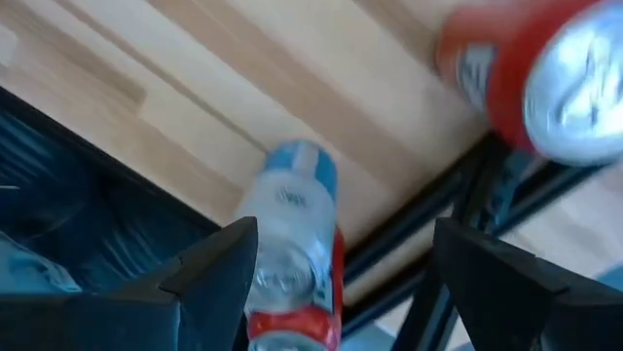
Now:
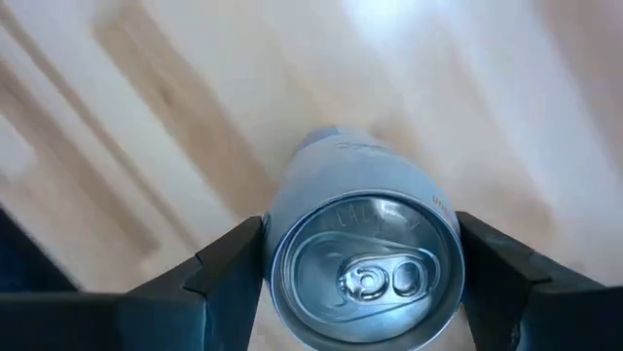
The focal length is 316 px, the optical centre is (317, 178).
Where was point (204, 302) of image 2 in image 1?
on the gripper
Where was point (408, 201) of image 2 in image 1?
moved
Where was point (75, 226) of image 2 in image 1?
[69, 66]
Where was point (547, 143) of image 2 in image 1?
out of view
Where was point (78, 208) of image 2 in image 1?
[62, 46]
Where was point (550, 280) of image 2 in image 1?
on the gripper
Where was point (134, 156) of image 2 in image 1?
out of view
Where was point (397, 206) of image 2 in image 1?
moved
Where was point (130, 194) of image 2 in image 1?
[92, 12]
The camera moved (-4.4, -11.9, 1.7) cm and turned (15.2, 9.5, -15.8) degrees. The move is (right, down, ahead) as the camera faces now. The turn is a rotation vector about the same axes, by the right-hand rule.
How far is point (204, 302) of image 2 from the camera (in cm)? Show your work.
Same point in image 1: it moves with the camera, so can't triangulate
Depth by eye: about 5.8 cm
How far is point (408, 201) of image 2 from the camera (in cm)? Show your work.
Same point in image 1: it moved, so can't triangulate
Depth by eye: about 8.3 cm
